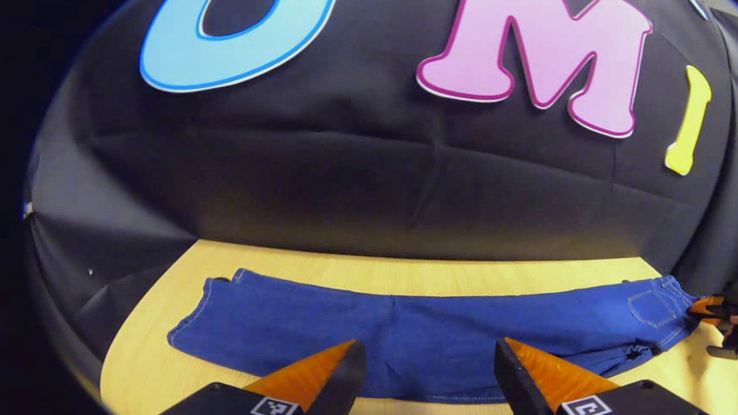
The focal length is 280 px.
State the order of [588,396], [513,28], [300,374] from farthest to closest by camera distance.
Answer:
1. [513,28]
2. [300,374]
3. [588,396]

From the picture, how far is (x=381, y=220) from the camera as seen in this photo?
17.42 inches

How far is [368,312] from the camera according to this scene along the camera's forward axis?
1.274ft

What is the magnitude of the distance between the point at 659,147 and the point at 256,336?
0.808m

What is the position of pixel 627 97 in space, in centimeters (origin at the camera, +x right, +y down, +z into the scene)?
(39.3, -21.9, 25.5)

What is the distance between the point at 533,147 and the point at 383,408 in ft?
1.467

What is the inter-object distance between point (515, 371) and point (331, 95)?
0.345 meters

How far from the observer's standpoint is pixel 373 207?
42.6cm

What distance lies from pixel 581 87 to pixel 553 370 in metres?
0.402

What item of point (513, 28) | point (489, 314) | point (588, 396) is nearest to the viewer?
point (588, 396)

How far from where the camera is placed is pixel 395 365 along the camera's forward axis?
29.4cm

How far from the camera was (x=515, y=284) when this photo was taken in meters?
0.436

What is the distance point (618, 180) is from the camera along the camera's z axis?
0.350 metres

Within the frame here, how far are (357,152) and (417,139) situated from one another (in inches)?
3.21

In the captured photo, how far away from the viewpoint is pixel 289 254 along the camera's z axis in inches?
20.47

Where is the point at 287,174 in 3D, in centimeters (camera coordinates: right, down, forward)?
(-12.1, -5.5, 38.7)

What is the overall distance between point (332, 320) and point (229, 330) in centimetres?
16.2

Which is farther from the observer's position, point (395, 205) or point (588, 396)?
point (395, 205)

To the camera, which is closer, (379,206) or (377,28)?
(377,28)

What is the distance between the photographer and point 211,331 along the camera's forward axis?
313mm

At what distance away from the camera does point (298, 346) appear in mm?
319

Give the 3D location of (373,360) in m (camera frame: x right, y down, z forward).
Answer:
(-0.005, 0.221, 0.301)
